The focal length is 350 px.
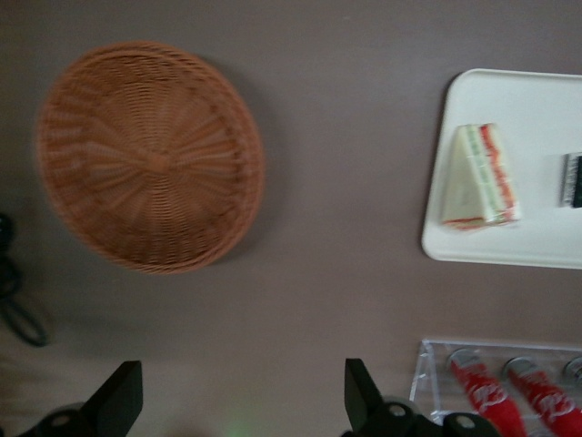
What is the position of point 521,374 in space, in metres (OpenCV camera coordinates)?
(0.353, 0.234, 0.543)

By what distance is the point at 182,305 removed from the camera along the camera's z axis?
0.56m

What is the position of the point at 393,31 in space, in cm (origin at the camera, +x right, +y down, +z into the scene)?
(13.0, -25.1, 45.9)

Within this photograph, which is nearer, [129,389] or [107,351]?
[129,389]

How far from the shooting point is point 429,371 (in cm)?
58.4

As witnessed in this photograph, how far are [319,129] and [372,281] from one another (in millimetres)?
244

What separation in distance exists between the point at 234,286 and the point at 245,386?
0.613ft

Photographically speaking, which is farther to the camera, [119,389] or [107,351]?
[107,351]

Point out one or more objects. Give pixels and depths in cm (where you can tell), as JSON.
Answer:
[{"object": "round reddish-brown wicker basket", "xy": [149, 155], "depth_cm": 49.4}, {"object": "small black box", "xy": [570, 178]}, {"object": "cream tray", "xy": [537, 247], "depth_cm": 52.6}, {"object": "sandwich", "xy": [478, 177], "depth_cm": 44.3}]

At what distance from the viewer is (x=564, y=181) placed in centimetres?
50.3

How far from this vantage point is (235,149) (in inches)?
18.91

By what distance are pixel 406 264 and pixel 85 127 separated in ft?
1.63

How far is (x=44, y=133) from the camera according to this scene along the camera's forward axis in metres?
0.45

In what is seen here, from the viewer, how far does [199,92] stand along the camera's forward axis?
45.8 cm

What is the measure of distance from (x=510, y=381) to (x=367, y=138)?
44.6 cm

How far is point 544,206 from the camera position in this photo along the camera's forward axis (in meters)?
0.51

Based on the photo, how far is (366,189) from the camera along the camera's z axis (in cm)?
51.2

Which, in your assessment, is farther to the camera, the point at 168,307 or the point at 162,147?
the point at 168,307
